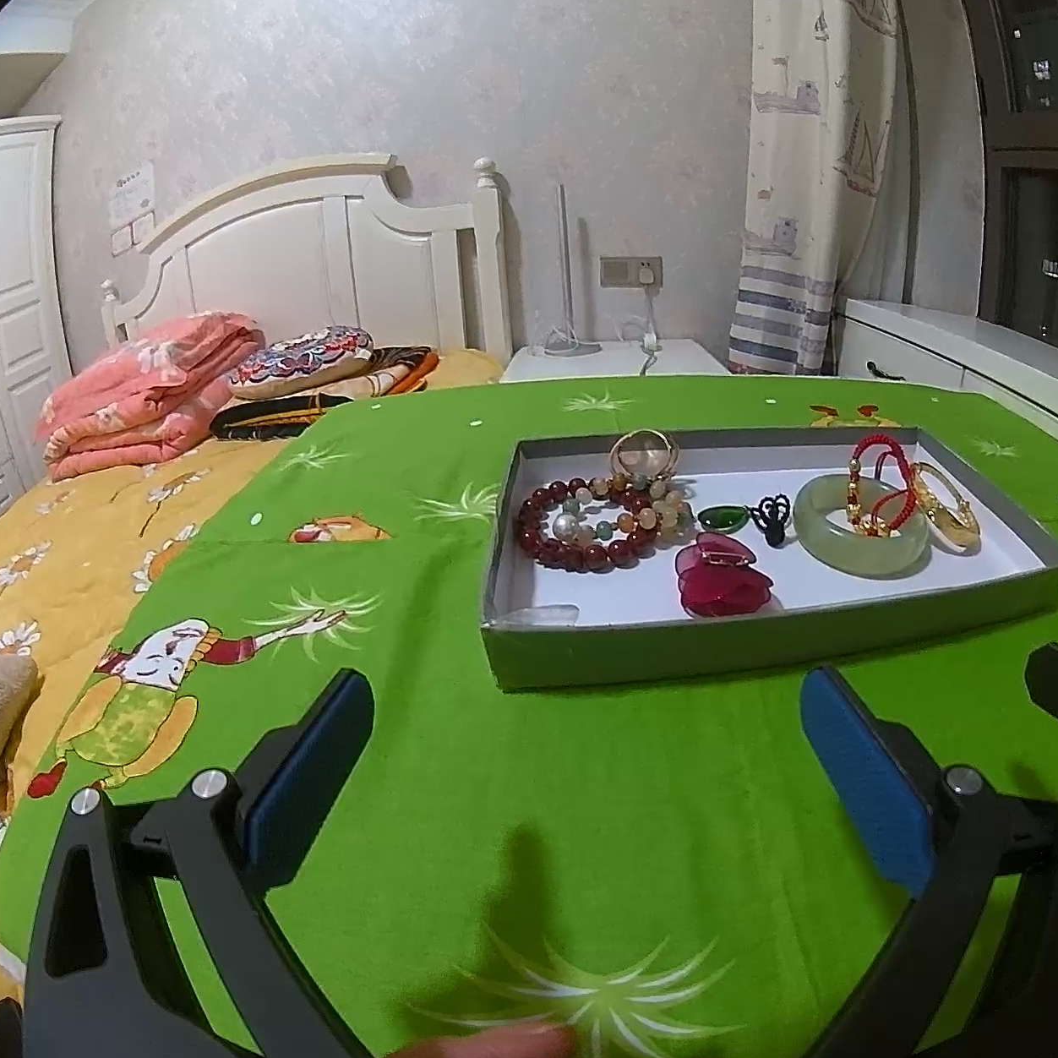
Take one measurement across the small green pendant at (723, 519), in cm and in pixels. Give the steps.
Physical span ≈ 2.9 cm
Edges: (697, 519), (749, 519)
Apparent span = 749 − 697 = 52 px
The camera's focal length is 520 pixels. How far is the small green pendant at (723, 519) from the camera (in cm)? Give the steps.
Depth = focal length × physical span / apparent span = 520 × 2.9 / 52 = 29.0 cm
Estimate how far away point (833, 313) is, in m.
0.923
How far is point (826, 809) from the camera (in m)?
0.140
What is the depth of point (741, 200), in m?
1.222
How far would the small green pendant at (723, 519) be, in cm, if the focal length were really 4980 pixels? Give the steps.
Depth = focal length × physical span / apparent span = 4980 × 2.9 / 52 = 277.7 cm
